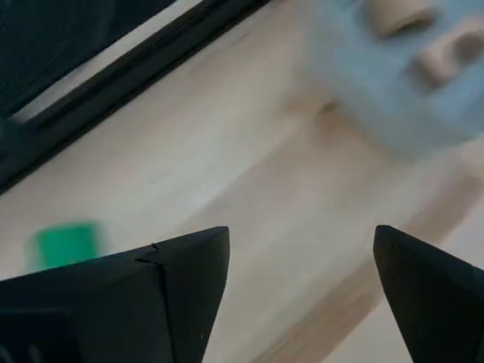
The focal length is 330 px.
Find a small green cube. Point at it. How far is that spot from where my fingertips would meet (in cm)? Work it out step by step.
Where the fingertips would meet: at (302, 241), depth ~ 11.0 cm
Small green cube: at (67, 245), depth ~ 20.4 cm
Forward = object depth - fingertip depth = 20.4 - 11.0 = 9.4 cm
Right of the fingertips ~ -14.0 cm
Down from the fingertips ~ 1.9 cm
Distance = sqrt(forward**2 + right**2 + down**2) = sqrt(9.4**2 + (-14.0)**2 + 1.9**2) = 17.0 cm
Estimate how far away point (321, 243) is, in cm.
22.8
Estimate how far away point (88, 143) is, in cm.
22.8
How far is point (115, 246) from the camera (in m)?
0.217
